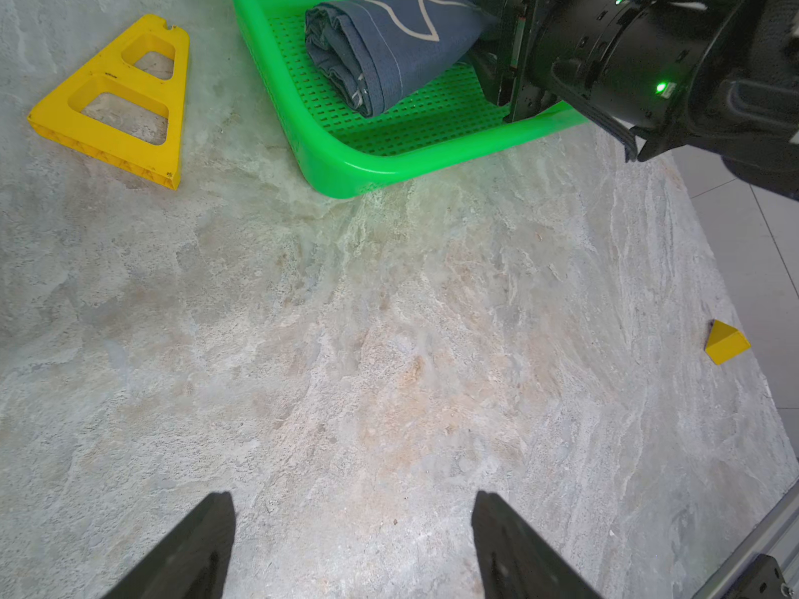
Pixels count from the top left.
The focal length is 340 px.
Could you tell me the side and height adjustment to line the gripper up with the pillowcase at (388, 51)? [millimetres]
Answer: 21mm right, 135mm up
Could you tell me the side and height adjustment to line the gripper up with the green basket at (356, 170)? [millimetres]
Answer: 2mm left, 63mm up
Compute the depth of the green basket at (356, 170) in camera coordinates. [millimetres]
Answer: roughly 226mm
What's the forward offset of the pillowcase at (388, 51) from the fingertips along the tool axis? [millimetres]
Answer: roughly 241mm
